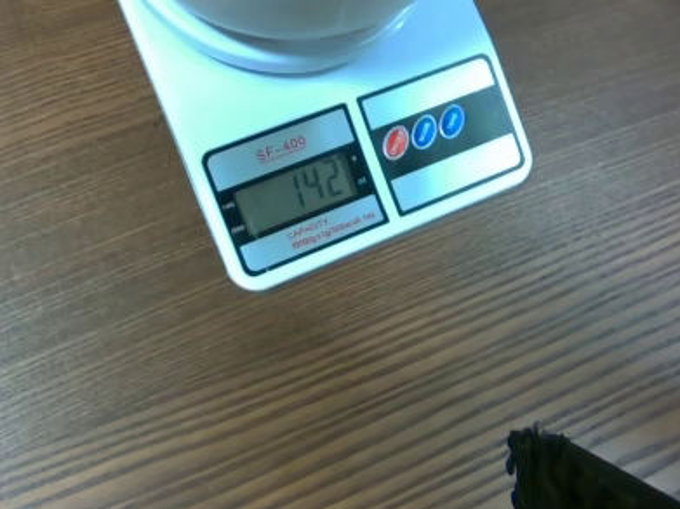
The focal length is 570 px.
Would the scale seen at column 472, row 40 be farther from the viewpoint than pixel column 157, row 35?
Yes.
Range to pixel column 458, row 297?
27.4 cm.
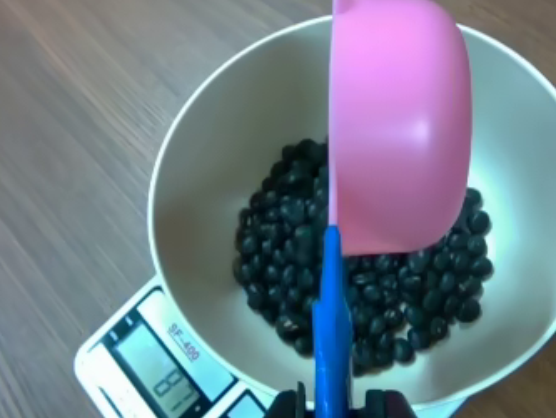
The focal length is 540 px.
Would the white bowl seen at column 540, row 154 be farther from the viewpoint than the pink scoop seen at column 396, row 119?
Yes.
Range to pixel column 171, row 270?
20.9 cm.
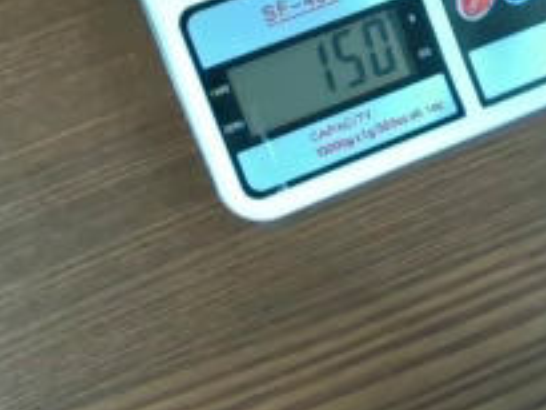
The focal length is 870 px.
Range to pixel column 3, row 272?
24.2 cm.
